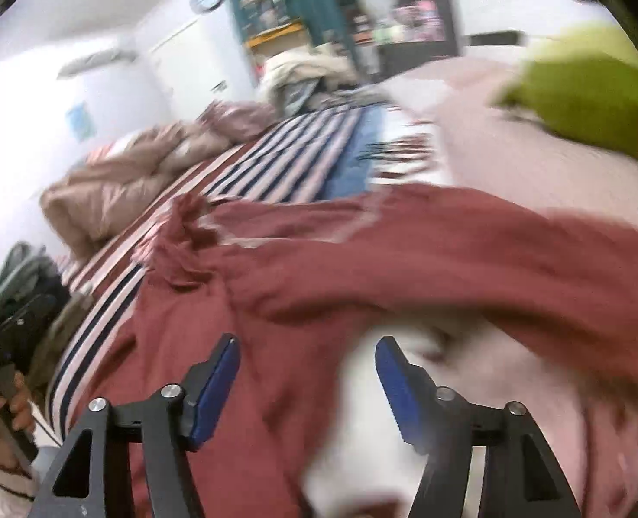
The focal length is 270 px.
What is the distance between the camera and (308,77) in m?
1.464

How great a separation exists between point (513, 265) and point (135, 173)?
1033mm

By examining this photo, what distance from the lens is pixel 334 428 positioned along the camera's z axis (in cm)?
15.1

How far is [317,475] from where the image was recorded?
0.417ft

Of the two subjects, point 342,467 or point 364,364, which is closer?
point 342,467

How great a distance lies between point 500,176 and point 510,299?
14.9 cm

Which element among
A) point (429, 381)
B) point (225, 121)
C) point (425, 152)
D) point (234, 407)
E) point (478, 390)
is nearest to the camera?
point (429, 381)

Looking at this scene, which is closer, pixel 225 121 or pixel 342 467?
pixel 342 467

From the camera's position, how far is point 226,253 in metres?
0.322

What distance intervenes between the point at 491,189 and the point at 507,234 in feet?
0.300

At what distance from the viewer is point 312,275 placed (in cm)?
22.3

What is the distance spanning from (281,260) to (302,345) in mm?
99

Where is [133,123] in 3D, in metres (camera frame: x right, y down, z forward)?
(-2.048, -1.568, 2.181)

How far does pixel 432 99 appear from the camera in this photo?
1.922 ft

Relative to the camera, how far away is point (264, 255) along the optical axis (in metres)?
0.294

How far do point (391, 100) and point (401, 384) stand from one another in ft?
3.400

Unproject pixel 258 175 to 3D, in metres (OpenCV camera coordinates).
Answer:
(-0.146, -0.204, 0.619)

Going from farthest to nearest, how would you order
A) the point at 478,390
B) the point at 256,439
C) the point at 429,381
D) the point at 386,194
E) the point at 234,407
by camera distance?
the point at 386,194 > the point at 234,407 > the point at 256,439 > the point at 478,390 > the point at 429,381

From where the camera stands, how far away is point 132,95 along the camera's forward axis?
210.7cm

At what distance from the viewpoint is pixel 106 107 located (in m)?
1.797

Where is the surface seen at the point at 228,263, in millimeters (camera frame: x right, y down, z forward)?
(-106, 5, 304)

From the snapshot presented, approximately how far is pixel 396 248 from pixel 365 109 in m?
0.907

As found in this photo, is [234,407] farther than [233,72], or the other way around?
[233,72]
